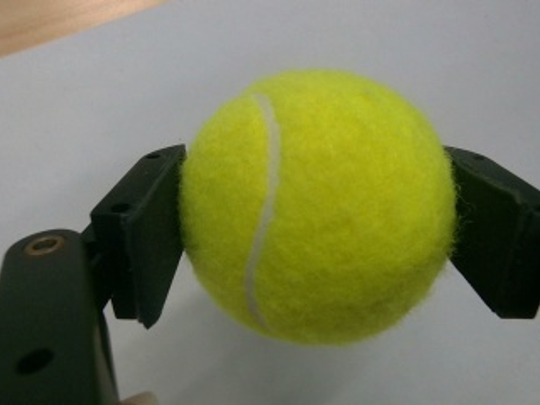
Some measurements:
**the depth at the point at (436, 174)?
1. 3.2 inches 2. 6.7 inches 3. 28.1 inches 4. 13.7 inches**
1. 3.2 inches

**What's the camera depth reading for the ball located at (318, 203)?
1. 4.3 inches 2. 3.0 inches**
2. 3.0 inches

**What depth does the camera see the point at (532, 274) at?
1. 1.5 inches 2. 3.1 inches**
2. 3.1 inches

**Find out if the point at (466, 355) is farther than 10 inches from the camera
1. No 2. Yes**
1. No

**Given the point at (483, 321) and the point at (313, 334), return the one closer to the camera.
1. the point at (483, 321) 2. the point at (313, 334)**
2. the point at (313, 334)

